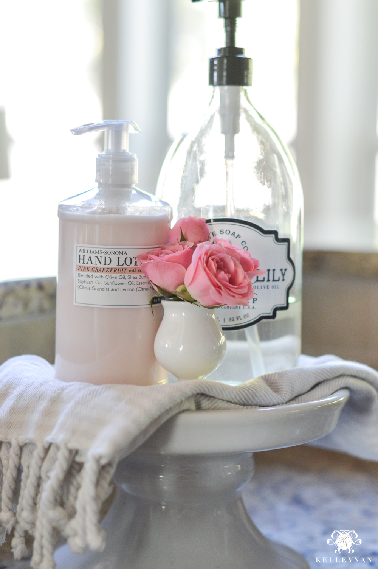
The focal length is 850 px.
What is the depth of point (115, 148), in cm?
59.5
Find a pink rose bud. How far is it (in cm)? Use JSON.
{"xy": [217, 276], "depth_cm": 53.2}
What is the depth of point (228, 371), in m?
0.647
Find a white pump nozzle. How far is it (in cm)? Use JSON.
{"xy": [114, 152], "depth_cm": 59.4}
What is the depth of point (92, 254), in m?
0.569
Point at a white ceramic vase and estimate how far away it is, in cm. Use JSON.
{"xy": [189, 340], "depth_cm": 55.7}
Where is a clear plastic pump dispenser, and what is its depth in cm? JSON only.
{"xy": [103, 286], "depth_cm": 56.7}
